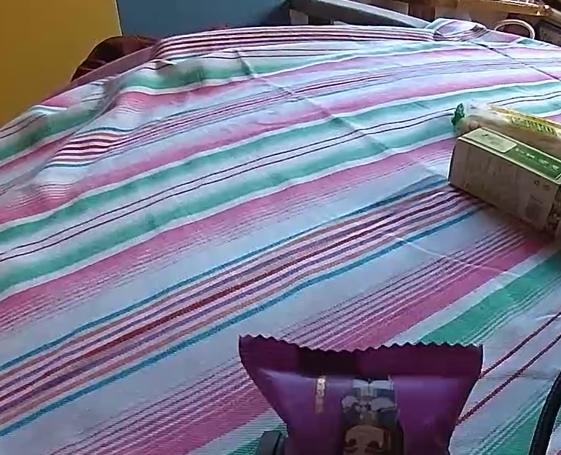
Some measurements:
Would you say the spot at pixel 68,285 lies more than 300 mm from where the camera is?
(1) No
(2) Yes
(1)
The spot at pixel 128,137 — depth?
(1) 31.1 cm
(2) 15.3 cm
(1)
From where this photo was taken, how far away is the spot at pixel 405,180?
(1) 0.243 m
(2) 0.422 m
(1)
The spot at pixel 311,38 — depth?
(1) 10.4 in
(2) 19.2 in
(2)
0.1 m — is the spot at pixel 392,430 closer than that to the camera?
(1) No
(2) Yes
(2)
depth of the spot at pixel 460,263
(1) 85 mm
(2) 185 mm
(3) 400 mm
(2)
